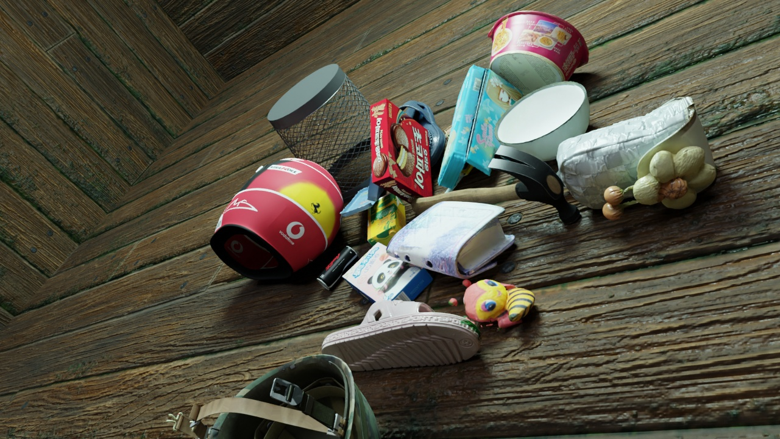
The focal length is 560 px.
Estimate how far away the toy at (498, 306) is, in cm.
70.4
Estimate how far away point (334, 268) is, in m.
0.985
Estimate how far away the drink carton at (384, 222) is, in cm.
100.8
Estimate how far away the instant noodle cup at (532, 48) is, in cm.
102.0
